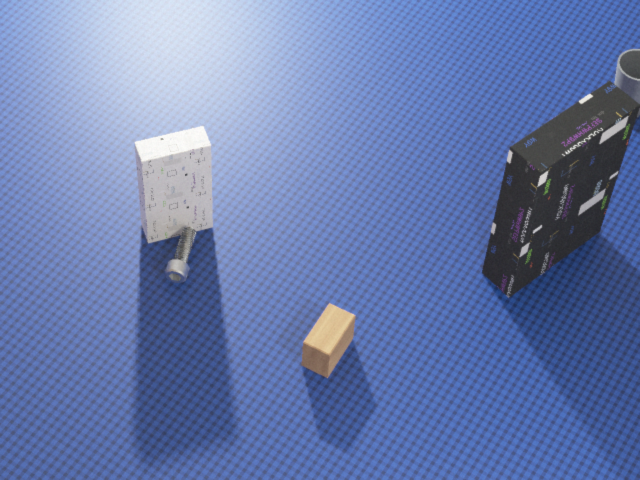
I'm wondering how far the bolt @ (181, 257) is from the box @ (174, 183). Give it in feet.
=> 0.4 feet
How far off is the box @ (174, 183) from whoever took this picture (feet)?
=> 6.6 feet
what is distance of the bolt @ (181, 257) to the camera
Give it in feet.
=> 6.7 feet
